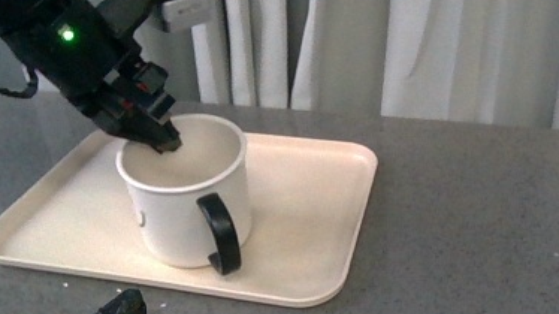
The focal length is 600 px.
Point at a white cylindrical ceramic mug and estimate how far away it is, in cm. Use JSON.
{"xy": [189, 192], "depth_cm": 42.1}
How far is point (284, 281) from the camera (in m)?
0.457
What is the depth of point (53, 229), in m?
0.514
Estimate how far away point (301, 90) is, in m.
0.694
